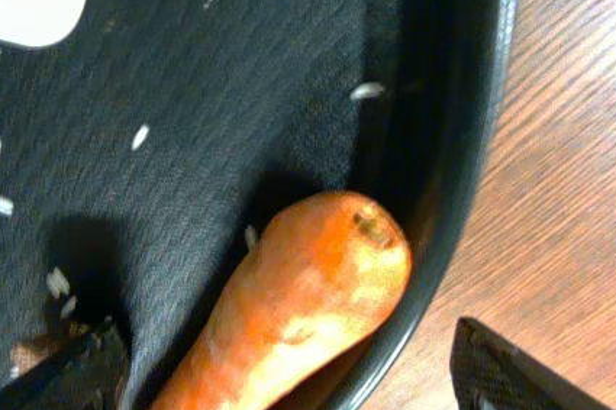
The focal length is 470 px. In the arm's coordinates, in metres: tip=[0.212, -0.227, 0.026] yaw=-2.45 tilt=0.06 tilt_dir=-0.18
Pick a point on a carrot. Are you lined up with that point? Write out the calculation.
Carrot: at (316, 283)
Going straight down, the gripper lands at: (286, 343)
Error right in the picture ≈ 0.006 m
Error up in the picture ≈ 0.015 m
Picture right, in the arm's axes = (cos(yaw), sin(yaw)) = (cos(-2.45), sin(-2.45)) = (-0.770, -0.638)
Picture up, in the arm's axes = (-sin(yaw), cos(yaw)) = (0.638, -0.770)
Move = error right × picture right + error up × picture up = 0.006 × (-0.770, -0.638) + 0.015 × (0.638, -0.770) = (0.005, -0.015) m
New position = tip + move = (0.212, -0.227) + (0.005, -0.015) = (0.217, -0.242) m
Length of the move = √(0.005² + (-0.015)²) = 0.016 m
Lined up (within 0.02 m)? 0.016 < 0.02, so yes
